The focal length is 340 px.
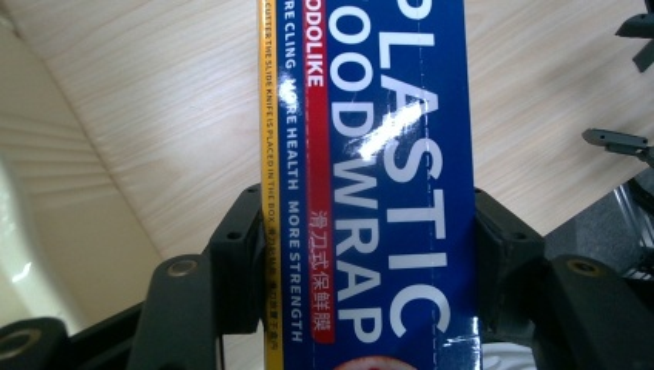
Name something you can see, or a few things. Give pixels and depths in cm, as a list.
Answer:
- plastic wrap box (386, 185): 8.2 cm

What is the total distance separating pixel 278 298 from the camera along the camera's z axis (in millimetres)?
79

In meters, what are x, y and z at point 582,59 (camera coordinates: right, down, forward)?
(0.273, -0.133, 0.352)

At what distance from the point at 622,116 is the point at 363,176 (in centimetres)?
43.9

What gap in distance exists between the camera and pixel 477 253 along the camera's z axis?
3.20 inches

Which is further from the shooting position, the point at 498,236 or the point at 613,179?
the point at 613,179

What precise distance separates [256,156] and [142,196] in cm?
9.7

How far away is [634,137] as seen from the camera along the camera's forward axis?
0.263 metres

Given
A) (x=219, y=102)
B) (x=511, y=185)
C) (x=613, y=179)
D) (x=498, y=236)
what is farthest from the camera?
(x=613, y=179)

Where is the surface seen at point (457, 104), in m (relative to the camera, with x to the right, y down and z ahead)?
(0.034, -0.021, 0.085)

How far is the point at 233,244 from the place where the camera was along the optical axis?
2.73 inches

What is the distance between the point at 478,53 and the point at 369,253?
1.038 ft

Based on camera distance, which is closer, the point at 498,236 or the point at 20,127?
the point at 498,236

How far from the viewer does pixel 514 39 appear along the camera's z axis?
1.090ft

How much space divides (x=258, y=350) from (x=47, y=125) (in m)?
0.238

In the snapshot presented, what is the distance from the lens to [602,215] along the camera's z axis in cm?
117.5

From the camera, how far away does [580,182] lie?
366 millimetres

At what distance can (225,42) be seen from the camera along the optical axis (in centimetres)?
27.4
